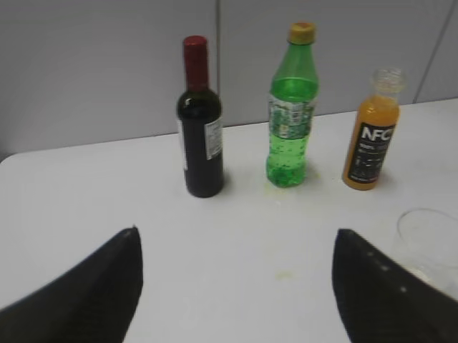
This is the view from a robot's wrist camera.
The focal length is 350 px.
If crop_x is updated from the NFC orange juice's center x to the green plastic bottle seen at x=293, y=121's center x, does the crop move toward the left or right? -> left
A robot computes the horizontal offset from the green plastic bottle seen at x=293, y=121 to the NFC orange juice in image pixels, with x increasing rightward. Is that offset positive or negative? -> positive
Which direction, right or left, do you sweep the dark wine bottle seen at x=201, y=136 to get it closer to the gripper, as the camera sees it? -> right
